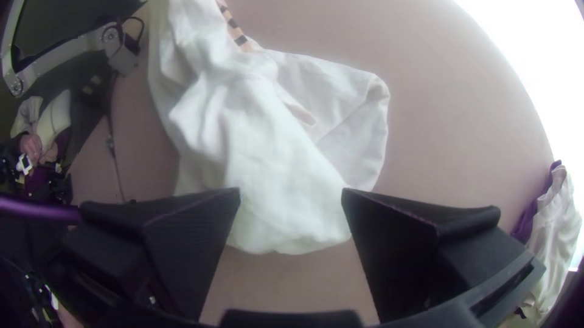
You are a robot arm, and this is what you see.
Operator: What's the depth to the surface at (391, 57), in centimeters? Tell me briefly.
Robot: Depth: 25.2cm.
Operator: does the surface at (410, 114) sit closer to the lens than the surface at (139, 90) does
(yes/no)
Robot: Yes
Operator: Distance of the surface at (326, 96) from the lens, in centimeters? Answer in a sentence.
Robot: It's about 23.8cm away.
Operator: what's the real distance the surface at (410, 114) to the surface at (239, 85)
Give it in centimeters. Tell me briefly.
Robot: approx 20.5cm
